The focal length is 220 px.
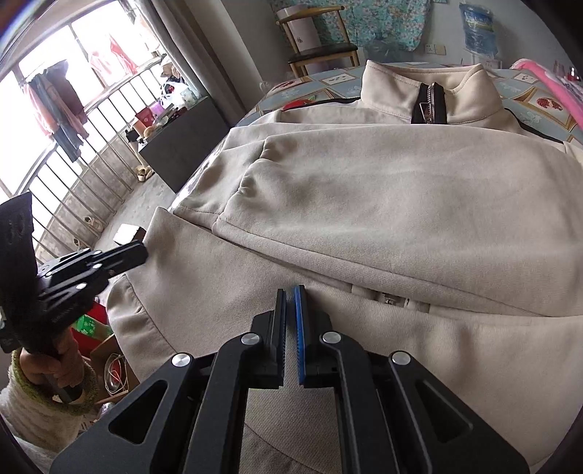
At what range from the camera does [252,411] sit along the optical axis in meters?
0.096

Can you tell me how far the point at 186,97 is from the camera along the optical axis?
1.106 m

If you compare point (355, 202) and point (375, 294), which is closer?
point (375, 294)

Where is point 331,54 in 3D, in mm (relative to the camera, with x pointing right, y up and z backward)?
(233, 1030, -898)

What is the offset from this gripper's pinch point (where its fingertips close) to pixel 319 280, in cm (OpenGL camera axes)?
(1.7, 1.3, -0.2)

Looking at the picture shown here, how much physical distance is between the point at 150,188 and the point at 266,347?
6.752ft

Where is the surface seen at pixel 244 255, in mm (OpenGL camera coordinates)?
(-31, -10, -156)

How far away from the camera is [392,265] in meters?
0.106

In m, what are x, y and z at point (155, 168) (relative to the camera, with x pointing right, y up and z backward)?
(-0.851, 0.464, -1.186)

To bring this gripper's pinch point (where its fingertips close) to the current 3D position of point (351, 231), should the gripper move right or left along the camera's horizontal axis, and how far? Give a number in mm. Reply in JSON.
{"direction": "right", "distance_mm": 37}

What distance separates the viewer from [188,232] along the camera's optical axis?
185 mm

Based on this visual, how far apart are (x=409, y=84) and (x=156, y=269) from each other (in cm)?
34.1

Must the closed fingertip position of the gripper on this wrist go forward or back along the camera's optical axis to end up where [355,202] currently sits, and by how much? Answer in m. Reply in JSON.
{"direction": "forward", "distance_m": 0.027}

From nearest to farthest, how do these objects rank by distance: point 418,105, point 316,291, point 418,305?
1. point 418,305
2. point 316,291
3. point 418,105

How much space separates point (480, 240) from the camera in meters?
0.098

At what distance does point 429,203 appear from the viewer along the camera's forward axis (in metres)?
0.128

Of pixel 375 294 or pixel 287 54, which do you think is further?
pixel 287 54

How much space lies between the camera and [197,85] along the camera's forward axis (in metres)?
1.125

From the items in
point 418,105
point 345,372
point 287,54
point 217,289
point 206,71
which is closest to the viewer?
point 345,372

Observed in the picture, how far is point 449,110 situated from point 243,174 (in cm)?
24.5

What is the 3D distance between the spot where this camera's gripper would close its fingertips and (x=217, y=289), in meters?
0.054

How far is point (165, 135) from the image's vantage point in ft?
3.640

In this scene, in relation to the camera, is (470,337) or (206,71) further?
(206,71)

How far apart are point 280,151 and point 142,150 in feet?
4.292

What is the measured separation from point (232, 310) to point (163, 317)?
2.61 inches

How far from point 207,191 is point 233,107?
1.499m

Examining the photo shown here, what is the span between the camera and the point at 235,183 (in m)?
0.204
